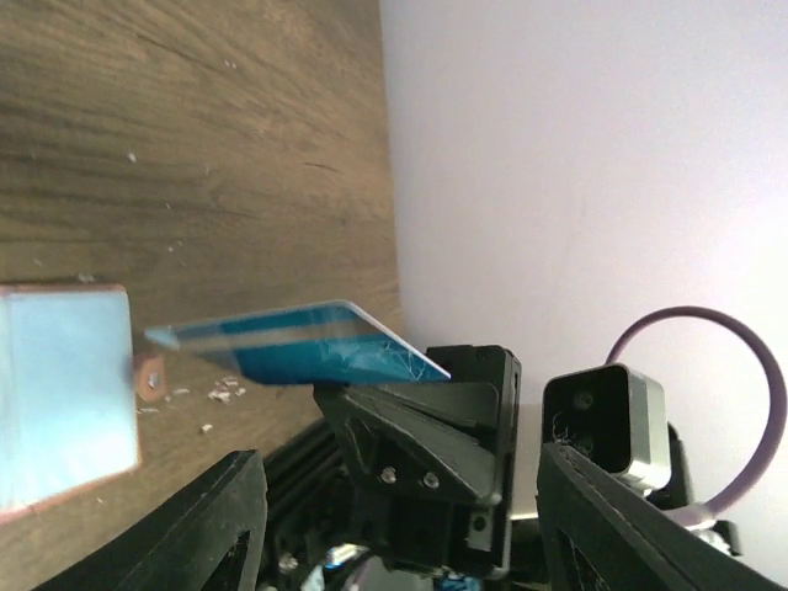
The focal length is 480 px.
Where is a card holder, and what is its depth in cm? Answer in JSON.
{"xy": [60, 388], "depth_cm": 22.5}
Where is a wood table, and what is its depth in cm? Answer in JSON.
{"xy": [184, 123], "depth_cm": 32.1}
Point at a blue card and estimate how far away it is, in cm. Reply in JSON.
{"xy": [288, 350], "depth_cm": 15.3}
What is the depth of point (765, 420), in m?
0.615
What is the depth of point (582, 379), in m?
0.192
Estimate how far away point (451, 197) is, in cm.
71.3
